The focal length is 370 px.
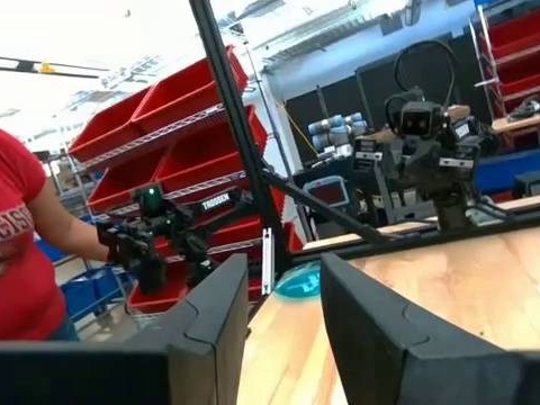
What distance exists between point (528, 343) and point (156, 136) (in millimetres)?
1596

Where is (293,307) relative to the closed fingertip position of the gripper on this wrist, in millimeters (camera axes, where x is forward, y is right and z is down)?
(523, 34, 162)

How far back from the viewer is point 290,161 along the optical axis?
135.12 inches

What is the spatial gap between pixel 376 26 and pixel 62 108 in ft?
10.892

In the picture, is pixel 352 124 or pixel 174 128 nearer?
pixel 174 128

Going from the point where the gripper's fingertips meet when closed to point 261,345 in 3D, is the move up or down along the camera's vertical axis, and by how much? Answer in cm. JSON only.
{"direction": "down", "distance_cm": 19.4}

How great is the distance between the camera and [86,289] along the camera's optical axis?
283.4cm

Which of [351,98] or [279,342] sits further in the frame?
[351,98]

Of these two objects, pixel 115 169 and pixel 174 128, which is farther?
pixel 115 169

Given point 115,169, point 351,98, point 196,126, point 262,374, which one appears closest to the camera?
point 262,374

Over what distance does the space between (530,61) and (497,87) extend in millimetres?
243

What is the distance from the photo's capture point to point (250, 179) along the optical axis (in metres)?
0.810

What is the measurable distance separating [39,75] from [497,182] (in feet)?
11.547

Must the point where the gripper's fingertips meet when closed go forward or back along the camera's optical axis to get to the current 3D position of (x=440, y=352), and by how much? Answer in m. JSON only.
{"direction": "back", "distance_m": 0.052}

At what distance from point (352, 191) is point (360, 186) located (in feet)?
0.301

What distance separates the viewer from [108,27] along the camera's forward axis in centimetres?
305.8

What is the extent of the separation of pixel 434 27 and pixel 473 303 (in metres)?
3.958

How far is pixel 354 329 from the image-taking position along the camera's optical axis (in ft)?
0.263

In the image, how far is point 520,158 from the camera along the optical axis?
8.194 feet

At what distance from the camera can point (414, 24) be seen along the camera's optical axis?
3.801 metres

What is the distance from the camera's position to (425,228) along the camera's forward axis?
2.479 feet

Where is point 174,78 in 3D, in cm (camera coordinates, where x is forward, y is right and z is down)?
(180.4, -47.7, -62.0)

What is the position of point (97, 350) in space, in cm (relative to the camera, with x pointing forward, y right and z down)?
(3.5, -1.7, 1.4)

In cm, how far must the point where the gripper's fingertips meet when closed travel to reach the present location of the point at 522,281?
51.6

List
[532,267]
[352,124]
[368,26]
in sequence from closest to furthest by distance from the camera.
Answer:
[532,267] < [352,124] < [368,26]

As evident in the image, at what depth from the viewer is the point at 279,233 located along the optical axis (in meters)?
0.845

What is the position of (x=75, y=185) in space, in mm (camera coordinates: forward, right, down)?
(3351, -1836, -164)
